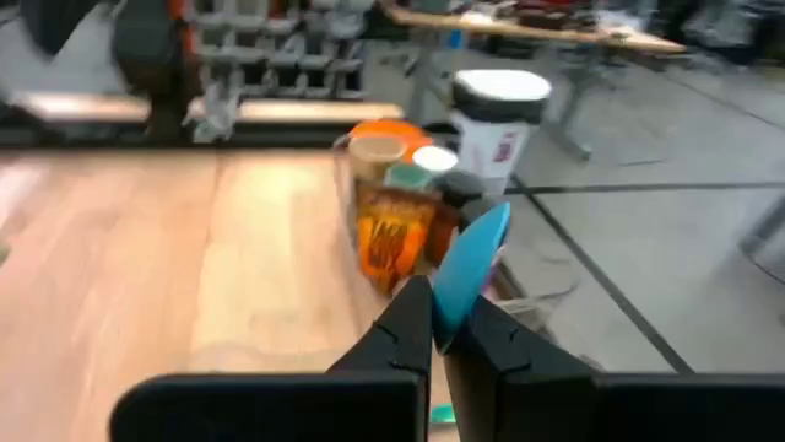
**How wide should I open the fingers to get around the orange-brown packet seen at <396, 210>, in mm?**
59

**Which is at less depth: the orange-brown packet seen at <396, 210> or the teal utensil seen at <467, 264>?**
teal utensil

